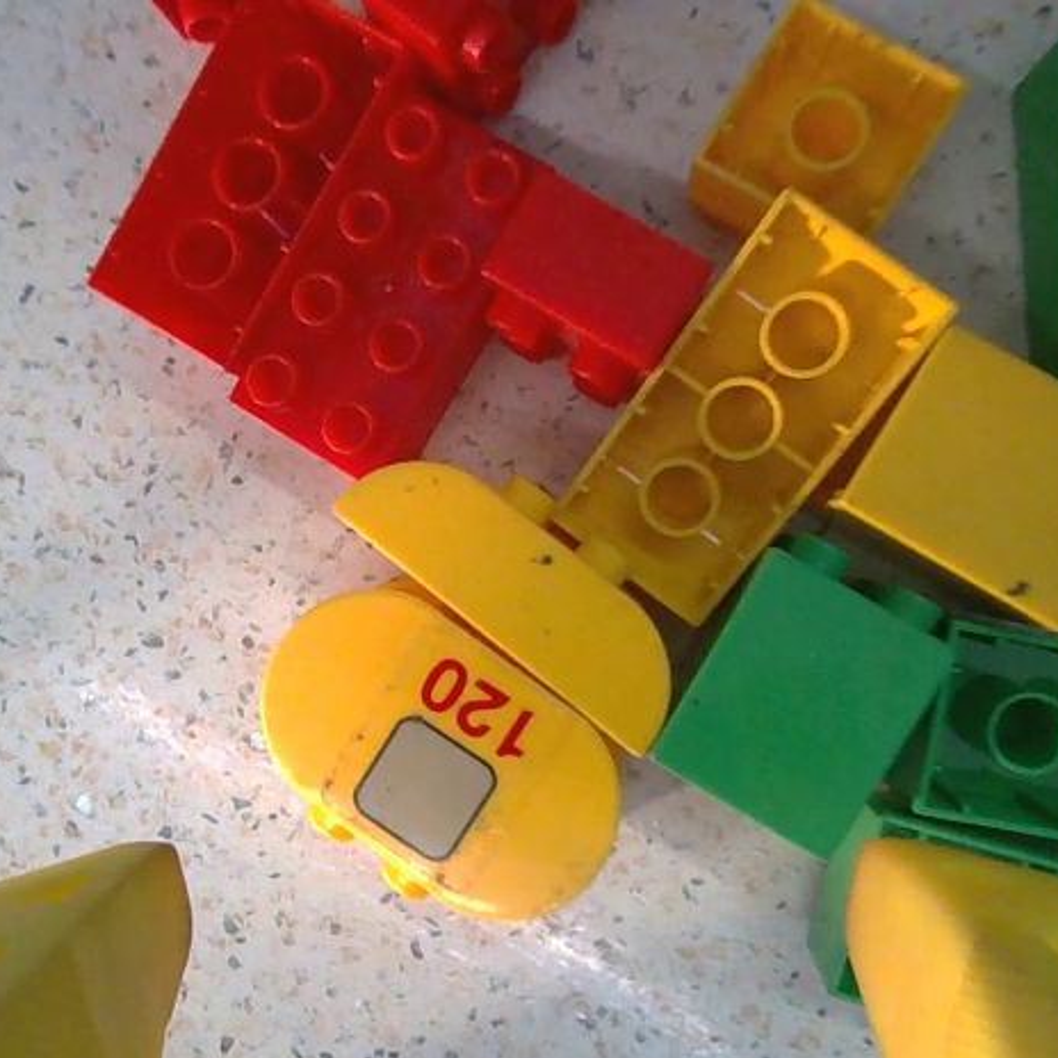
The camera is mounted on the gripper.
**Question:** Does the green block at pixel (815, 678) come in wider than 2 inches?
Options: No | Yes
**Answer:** No

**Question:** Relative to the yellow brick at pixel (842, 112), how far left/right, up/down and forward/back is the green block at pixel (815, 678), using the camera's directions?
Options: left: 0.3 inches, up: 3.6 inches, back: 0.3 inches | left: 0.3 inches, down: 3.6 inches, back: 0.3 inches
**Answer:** left: 0.3 inches, down: 3.6 inches, back: 0.3 inches

